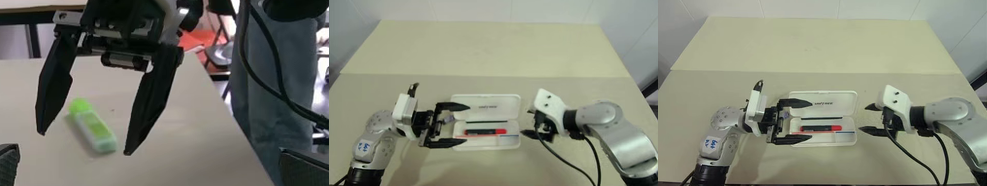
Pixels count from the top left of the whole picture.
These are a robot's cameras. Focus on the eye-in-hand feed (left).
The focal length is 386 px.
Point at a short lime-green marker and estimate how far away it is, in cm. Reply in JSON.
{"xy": [91, 122], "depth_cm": 43.4}
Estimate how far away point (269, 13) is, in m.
0.355
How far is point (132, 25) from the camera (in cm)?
23.9
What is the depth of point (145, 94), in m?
0.238
